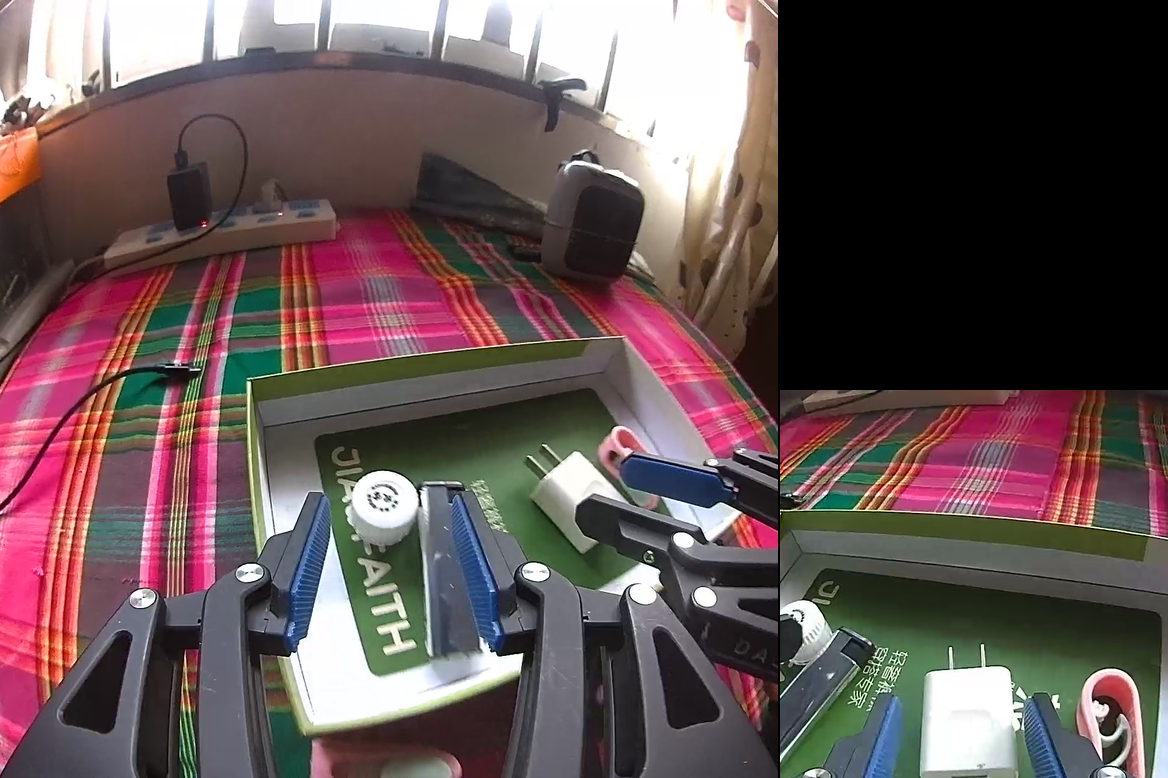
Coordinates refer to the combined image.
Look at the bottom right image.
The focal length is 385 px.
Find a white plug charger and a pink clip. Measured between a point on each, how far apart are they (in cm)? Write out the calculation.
White plug charger: pixel (968, 726), depth: about 12.5 cm
Pink clip: pixel (1112, 720), depth: about 12.6 cm
Gap across the image: about 5.2 cm
Depth gap = 12.6 - 12.5 = 0.1 cm
Straight-line distance = sqrt(gap across the image^2 + depth gap^2) = sqrt(5.2^2 + 0.1^2) = 5.2 cm
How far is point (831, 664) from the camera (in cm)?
16.2
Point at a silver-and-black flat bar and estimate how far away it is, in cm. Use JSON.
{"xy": [806, 707], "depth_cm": 15.2}
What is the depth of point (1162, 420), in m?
0.30
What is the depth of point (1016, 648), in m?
0.17
